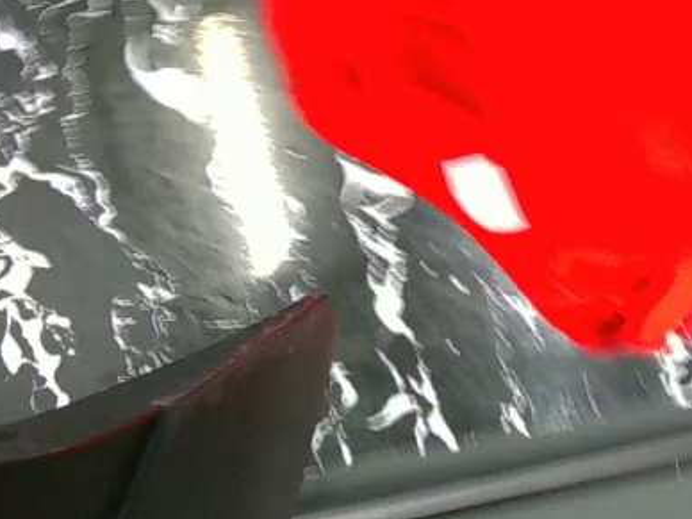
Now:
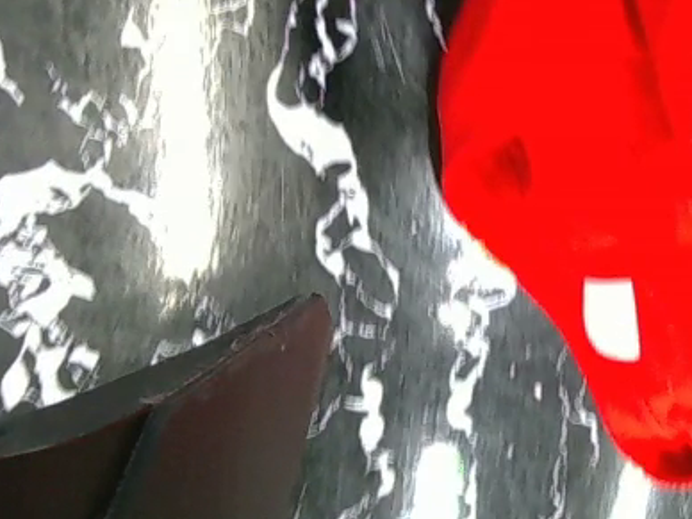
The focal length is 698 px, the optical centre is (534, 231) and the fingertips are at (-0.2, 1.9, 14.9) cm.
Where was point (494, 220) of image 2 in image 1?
[352, 128]
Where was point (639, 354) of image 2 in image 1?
[527, 223]
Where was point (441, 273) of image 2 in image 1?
[336, 192]
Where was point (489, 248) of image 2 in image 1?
[349, 152]
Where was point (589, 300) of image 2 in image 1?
[457, 182]
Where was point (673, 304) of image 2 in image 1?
[542, 171]
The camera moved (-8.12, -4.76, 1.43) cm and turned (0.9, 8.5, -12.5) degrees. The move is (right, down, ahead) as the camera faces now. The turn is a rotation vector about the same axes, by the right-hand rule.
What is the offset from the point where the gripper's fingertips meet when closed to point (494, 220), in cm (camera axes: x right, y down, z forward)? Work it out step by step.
Same point in image 1: (352, 128)
Lens distortion: small
Corrected for the turn = (352, 128) rotated by (-0.9, -8.5, 12.5) degrees = (265, 84)
Disparity in x = 265 − 494 = -229 px
Pixels from centre = 265 − 534 = -269 px
Depth = (focal length × move right − pixels from centre × move ahead) ÷ disparity = (698 × (-8.12) − (-269) × 1.43) ÷ (-229) = (-5667.76 − (-384.67)) ÷ (-229) = -5283.09 ÷ (-229) = 23.1 cm
Right of the camera = (x − centre x) × depth ÷ focal length = (494 − 534) × 23.1 ÷ 698 = -1.3 cm
Down from the camera = (y − centre y) × depth ÷ focal length = (220 − 231) × 23.1 ÷ 698 = -0.4 cm
From the fingertips = (right, down, depth) − fingertips = (-1.3, -0.4, 23.1) − (-0.2, 1.9, 14.9) = (-1.1, -2.3, 8.2) cm
Between the fingers? no
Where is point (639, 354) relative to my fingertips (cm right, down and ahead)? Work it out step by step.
Same point in image 1: (527, 223)
Lens distortion: small
Corrected for the turn = (527, 223) rotated by (-0.9, -8.5, 12.5) degrees = (424, 221)
Disparity in x = 424 − 639 = -215 px
Pixels from centre = 424 − 534 = -110 px
Depth = (focal length × move right − pixels from centre × move ahead) ÷ disparity = (698 × (-8.12) − (-110) × 1.43) ÷ (-215) = (-5667.76 − (-157.3)) ÷ (-215) = -5510.46 ÷ (-215) = 25.6 cm
Right of the camera = (x − centre x) × depth ÷ focal length = (639 − 534) × 25.6 ÷ 698 = 3.9 cm
Down from the camera = (y − centre y) × depth ÷ focal length = (354 − 231) × 25.6 ÷ 698 = 4.5 cm
From the fingertips = (right, down, depth) − fingertips = (3.9, 4.5, 25.6) − (-0.2, 1.9, 14.9) = (4.1, 2.6, 10.7) cm
Between the fingers? no
